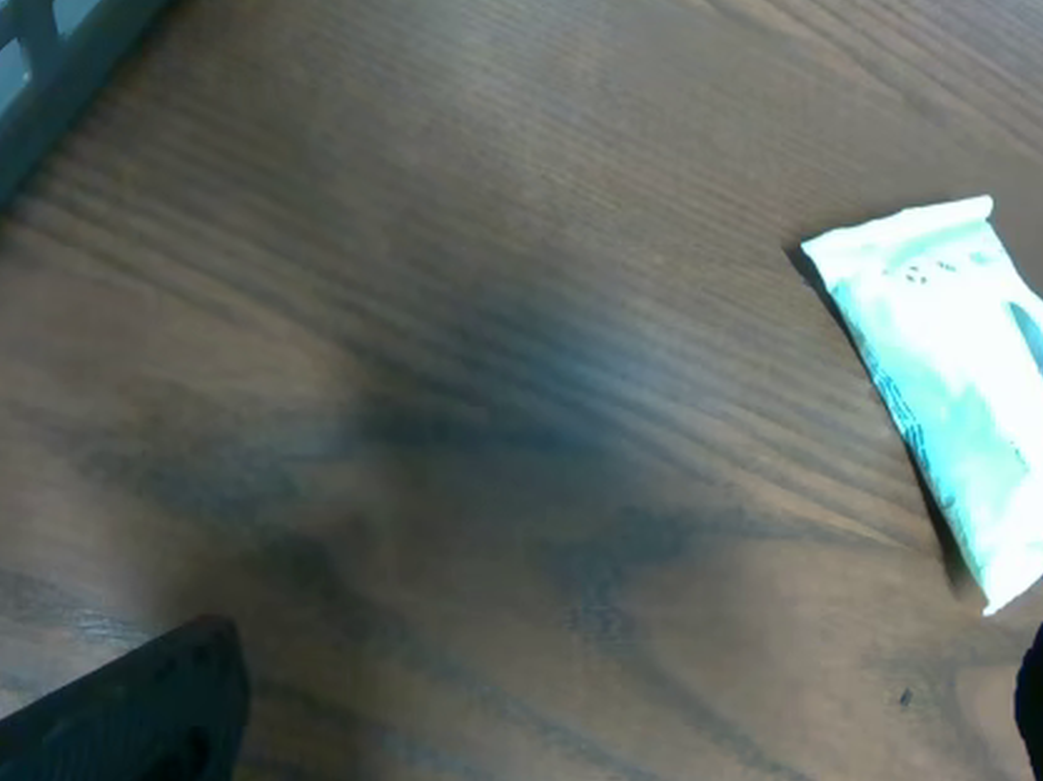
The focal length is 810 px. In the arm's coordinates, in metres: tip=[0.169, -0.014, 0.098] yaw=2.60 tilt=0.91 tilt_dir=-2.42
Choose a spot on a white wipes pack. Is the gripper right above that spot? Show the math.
White wipes pack: pixel (979, 378)
Going straight down, the gripper lands at: (455, 689)
Offset right in the image: about 0.145 m
Offset up in the image: about 0.089 m
Image right, in the arm's axes = (cos(yaw), sin(yaw)) = (cos(2.60), sin(2.60)) = (-0.857, 0.516)
Image up, in the arm's axes = (-sin(yaw), cos(yaw)) = (-0.516, -0.857)
Move = offset right * image right + offset up * image up = 0.145 * (-0.857, 0.516) + 0.089 * (-0.516, -0.857) = (-0.170, -0.001) m
Goal = tip + move = (0.169, -0.014) + (-0.170, -0.001) = (-0.001, -0.015) m
Distance to move = sqrt((-0.170)^2 + (-0.001)^2) = 0.170 m
Lined up (within 0.02 m)? 0.170 >= 0.02, so no
